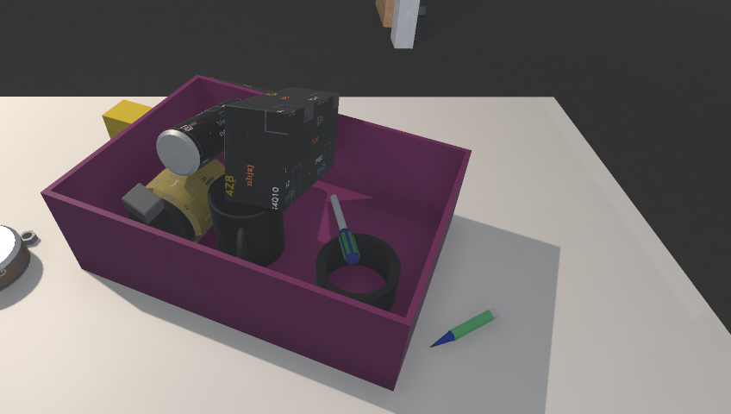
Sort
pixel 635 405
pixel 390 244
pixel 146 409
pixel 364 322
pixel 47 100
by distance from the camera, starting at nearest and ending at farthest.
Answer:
pixel 364 322, pixel 146 409, pixel 635 405, pixel 390 244, pixel 47 100

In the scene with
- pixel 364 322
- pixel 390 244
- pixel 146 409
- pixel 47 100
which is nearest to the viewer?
pixel 364 322

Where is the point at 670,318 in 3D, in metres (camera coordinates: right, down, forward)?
(0.360, 0.132, 0.562)

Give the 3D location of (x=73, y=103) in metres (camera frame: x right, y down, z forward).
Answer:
(-0.479, -0.170, 0.781)

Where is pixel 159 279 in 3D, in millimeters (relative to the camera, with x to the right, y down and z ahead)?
(-214, 75, 495)

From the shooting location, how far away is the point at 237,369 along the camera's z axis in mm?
477

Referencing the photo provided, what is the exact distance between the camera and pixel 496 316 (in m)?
0.535

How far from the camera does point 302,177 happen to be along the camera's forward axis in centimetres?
48.7

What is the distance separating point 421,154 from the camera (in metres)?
0.592

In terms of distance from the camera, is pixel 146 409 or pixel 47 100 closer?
pixel 146 409

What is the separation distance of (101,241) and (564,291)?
1.721ft

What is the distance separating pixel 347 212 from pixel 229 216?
0.185m

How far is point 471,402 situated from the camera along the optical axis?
1.547 ft

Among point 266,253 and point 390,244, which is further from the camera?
point 390,244

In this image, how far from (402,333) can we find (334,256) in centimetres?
17.2

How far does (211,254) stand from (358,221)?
0.244 m

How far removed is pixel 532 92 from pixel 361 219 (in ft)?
7.202

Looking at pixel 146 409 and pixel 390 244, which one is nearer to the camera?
pixel 146 409

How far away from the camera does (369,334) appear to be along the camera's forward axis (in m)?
0.420

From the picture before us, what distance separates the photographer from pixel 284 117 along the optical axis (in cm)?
42.1

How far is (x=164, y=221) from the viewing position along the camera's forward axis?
52.5 cm

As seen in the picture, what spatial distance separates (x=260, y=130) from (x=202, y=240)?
0.223 metres

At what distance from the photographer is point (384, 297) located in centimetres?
49.8
